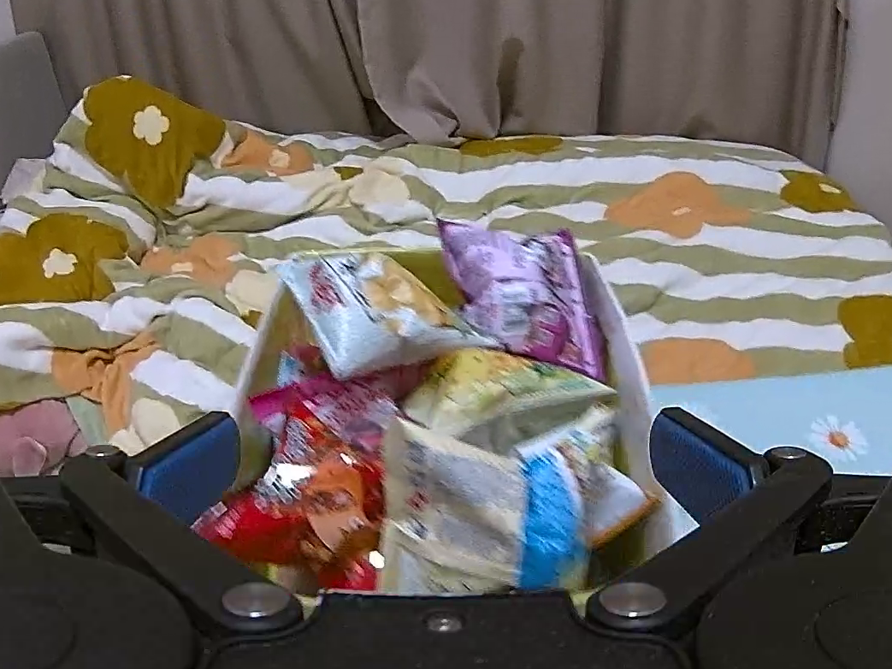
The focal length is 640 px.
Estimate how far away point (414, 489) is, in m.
0.278
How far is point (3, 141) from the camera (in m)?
1.171
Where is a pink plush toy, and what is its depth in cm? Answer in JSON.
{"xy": [2, 439], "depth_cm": 67.5}
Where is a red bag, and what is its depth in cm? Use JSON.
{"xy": [302, 490], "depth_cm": 30.0}
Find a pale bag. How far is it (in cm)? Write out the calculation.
Position in the image: (370, 315)
Opposite edges: (373, 254), (398, 366)
Span in the image = sqrt((398 - 373)^2 + (366 - 254)^2) = 115 px
Actual span ≈ 7.1 cm
Distance from the camera = focal length * actual span / span in the image = 640 * 7.1 / 115 = 39.5 cm
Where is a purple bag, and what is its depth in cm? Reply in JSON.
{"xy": [524, 289], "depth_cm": 41.9}
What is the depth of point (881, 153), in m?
1.254
